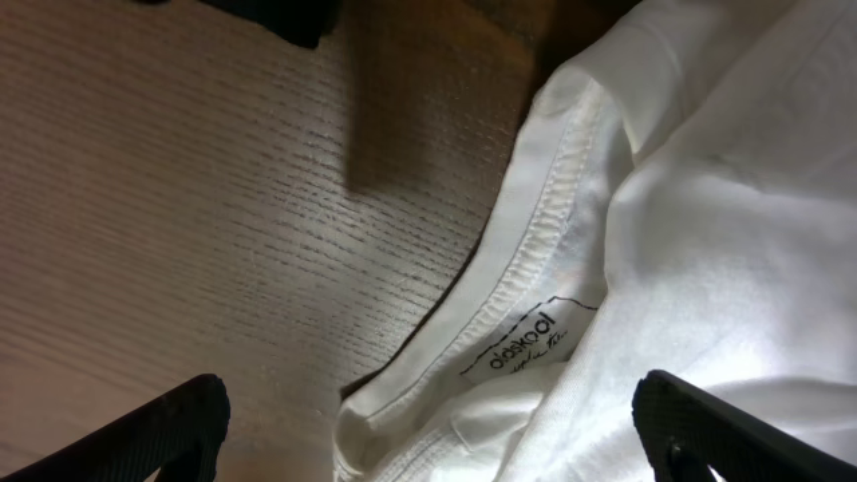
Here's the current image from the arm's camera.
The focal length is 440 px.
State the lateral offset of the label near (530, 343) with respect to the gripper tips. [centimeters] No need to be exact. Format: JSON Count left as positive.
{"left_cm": -4}

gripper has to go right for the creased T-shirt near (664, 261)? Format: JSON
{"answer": true}

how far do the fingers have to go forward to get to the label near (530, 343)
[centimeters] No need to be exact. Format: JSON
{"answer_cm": 5}

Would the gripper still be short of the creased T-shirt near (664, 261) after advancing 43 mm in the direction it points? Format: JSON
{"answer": false}

